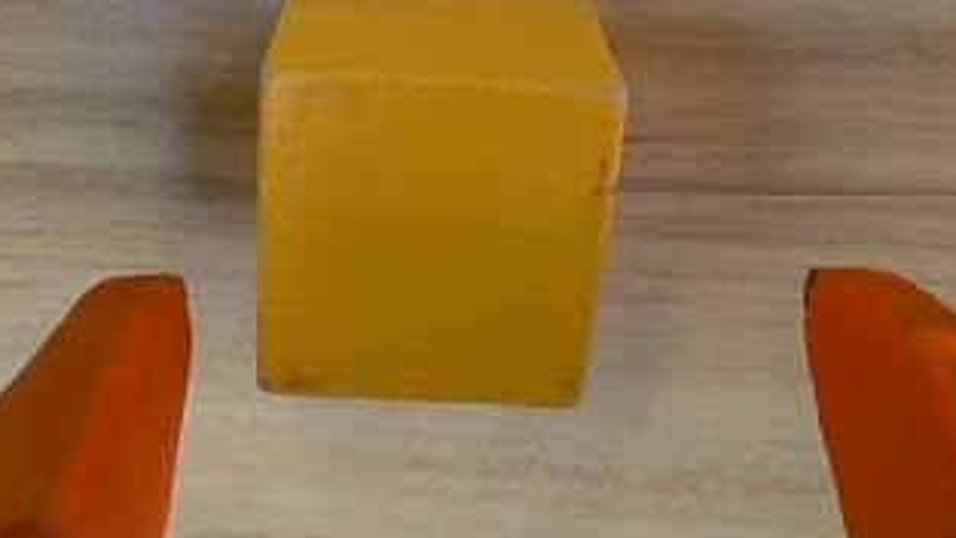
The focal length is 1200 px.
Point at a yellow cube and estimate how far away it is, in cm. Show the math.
Pixel: (441, 120)
Endpoints: (261, 182), (608, 199)
Apparent size = √((608 − 261)² + (199 − 182)²) = 347 px
Actual size ≈ 3.7 cm
Distance = focal length × actual size / apparent size = 1200 × 3.7 / 347 = 12.8 cm
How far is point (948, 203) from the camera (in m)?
0.176
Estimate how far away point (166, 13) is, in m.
0.159
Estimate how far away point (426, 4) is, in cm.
14.7
